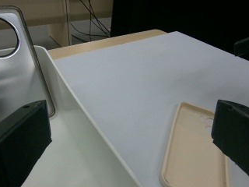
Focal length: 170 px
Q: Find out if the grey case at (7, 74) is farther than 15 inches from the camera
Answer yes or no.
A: No
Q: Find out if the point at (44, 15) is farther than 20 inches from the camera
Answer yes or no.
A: Yes
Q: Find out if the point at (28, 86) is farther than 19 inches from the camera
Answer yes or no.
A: No
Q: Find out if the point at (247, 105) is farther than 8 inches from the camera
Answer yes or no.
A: Yes
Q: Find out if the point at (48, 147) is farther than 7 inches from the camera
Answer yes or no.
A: Yes
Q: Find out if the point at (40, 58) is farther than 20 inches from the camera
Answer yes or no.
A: No
